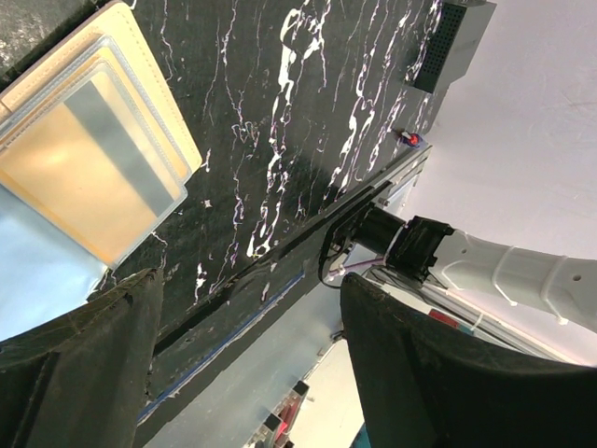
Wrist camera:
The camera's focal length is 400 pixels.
Q1. If the jaws kept going straight ahead, would they pass within 4.5 cm of the card holder at (x=7, y=215)? (Y/N)
A1. N

Q2. The card holder at (x=7, y=215) — how far ahead of the fingertips along the approach axis?
A2. approx. 1.9 cm

